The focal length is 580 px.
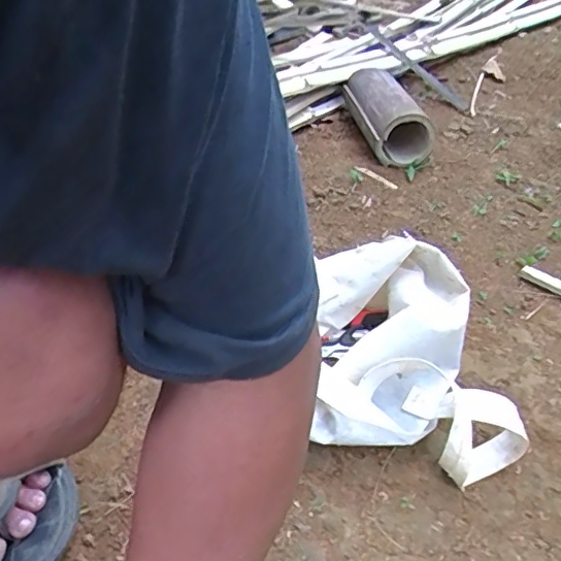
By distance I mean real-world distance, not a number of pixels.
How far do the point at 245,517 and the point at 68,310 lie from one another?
150mm

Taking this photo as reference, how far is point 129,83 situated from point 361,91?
3.344ft

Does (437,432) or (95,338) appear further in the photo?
(437,432)

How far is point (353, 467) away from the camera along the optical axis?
544mm

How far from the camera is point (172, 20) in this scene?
0.515 ft

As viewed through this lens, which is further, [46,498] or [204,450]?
[46,498]

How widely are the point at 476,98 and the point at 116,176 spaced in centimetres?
145.3

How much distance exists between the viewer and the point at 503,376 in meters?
0.634

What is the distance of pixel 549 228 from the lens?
2.975ft

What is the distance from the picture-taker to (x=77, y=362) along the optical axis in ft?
0.675

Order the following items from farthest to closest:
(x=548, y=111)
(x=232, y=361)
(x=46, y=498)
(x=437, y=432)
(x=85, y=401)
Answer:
(x=548, y=111), (x=437, y=432), (x=46, y=498), (x=232, y=361), (x=85, y=401)

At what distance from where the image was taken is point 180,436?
27.8 centimetres

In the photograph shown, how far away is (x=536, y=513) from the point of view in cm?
53.6

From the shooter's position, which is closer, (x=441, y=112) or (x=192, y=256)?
(x=192, y=256)

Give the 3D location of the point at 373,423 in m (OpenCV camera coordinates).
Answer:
(0.085, 0.130, 0.525)

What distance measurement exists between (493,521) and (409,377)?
0.486 feet

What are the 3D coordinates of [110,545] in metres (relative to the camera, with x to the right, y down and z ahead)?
(-0.142, 0.221, 0.481)

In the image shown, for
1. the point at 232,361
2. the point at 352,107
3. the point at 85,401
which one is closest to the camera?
the point at 85,401

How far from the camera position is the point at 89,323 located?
0.677 ft

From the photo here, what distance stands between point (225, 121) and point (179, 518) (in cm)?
19.7

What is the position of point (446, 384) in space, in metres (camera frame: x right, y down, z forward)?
(0.165, 0.103, 0.574)

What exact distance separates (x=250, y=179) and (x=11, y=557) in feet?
1.316

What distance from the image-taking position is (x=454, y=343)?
57.9 cm
